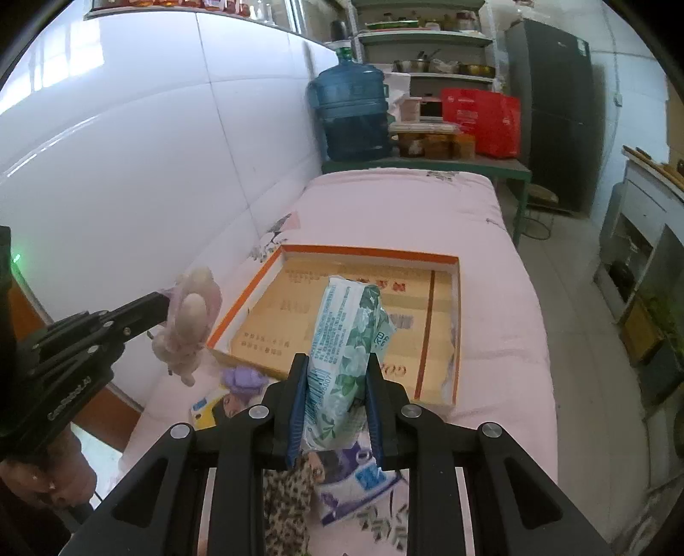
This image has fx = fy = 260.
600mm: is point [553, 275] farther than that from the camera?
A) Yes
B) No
A
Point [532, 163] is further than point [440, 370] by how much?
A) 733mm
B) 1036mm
B
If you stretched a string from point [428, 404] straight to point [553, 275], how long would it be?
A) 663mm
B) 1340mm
B
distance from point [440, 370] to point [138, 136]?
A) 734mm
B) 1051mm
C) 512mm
C
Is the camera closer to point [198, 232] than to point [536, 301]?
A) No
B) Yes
A
